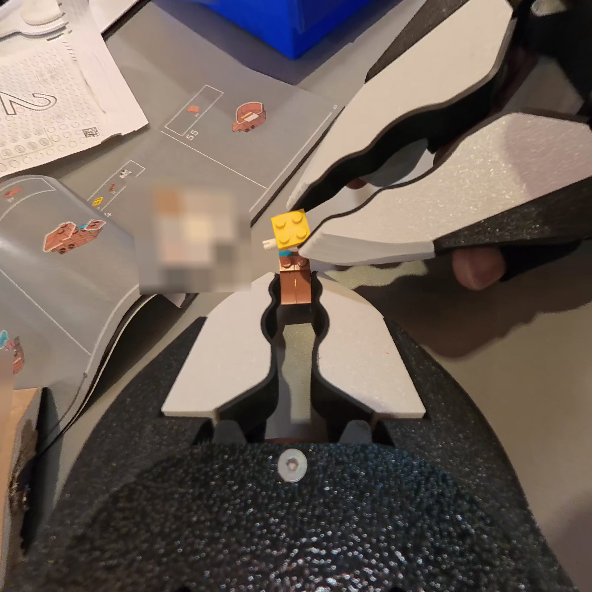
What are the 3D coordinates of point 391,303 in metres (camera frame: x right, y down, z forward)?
(0.058, 0.004, 0.150)

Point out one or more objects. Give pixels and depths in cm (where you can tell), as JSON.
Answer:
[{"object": "blue bin", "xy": [288, 25], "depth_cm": 19.3}, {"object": "small brown brick assembly", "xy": [295, 285], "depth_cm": 12.8}, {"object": "yellow four-stud brick", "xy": [290, 229], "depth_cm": 11.4}, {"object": "grey table", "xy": [480, 400]}]

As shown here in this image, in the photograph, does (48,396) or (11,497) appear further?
(48,396)

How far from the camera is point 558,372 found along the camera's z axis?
0.130 metres

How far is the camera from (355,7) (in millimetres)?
221

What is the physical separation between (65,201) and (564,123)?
23.2 cm

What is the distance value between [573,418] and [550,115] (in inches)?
5.56

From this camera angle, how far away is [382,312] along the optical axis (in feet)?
0.488

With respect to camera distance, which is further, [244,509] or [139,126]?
[139,126]

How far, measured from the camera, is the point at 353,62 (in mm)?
211

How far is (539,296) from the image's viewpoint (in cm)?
14.1

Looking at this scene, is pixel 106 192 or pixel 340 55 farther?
pixel 340 55

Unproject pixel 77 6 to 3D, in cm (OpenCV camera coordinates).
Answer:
(-20.1, -26.7, 22.9)

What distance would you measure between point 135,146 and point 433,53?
0.742 ft

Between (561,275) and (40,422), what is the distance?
0.318 m

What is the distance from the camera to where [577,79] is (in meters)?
0.073

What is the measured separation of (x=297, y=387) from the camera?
142mm

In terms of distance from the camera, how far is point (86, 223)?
0.147 metres
